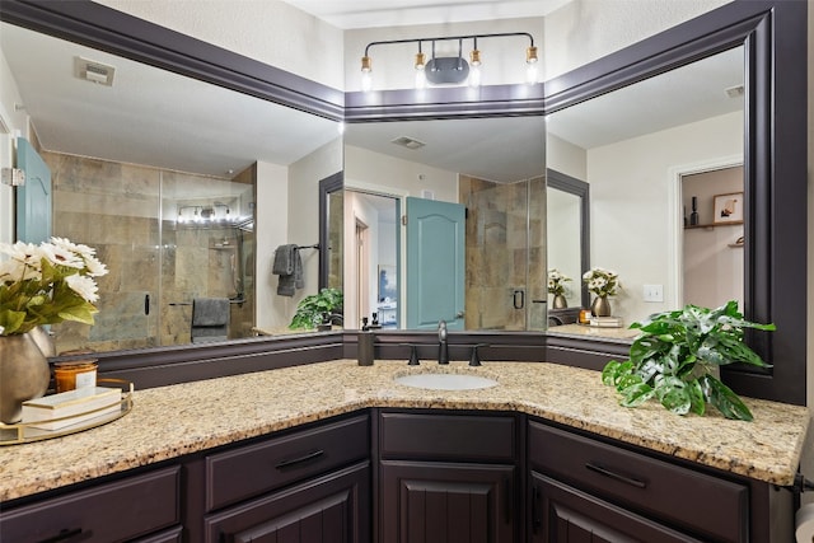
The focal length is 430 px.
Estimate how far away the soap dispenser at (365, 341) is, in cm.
202.9
